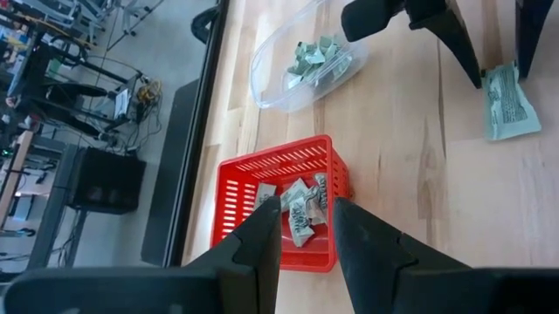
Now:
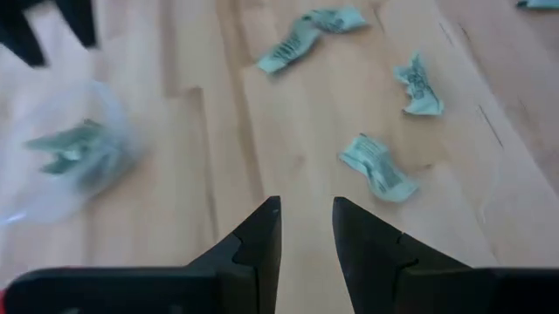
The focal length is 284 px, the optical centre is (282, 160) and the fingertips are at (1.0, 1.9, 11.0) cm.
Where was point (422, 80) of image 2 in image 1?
out of view
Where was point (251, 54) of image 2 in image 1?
out of view
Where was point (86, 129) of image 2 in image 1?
[325, 39]
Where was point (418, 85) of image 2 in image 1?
out of view
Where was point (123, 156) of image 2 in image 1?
[353, 62]
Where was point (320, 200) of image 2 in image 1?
out of view
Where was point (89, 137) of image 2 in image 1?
[328, 45]
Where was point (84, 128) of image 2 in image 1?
[324, 38]
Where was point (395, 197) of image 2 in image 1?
out of view
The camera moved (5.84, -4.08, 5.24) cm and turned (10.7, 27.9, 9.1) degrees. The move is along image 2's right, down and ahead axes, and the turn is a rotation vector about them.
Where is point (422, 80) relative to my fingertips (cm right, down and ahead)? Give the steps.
In image 1: out of view, so can't triangulate
Depth by eye: about 20.3 cm
Right of the camera = (x - centre x) * depth / focal length = (422 - 282) * 20.3 / 284 = 10.0 cm
Down from the camera = (y - centre y) * depth / focal length = (80 - 160) * 20.3 / 284 = -5.7 cm
From the fingertips = (right, down, depth) - fingertips = (10.0, -5.7, 20.3) - (1.0, 1.9, 11.0) = (9.0, -7.6, 9.3) cm
Between the fingers? no
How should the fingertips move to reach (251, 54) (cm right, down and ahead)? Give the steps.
In image 1: out of view, so can't triangulate
Depth by eye: about 27.1 cm
Right of the camera = (x - centre x) * depth / focal length = (251 - 282) * 27.1 / 284 = -3.0 cm
Down from the camera = (y - centre y) * depth / focal length = (54 - 160) * 27.1 / 284 = -10.1 cm
From the fingertips = (right, down, depth) - fingertips = (-3.0, -10.1, 27.1) - (1.0, 1.9, 11.0) = (-4.0, -12.0, 16.1) cm
Between the fingers? no
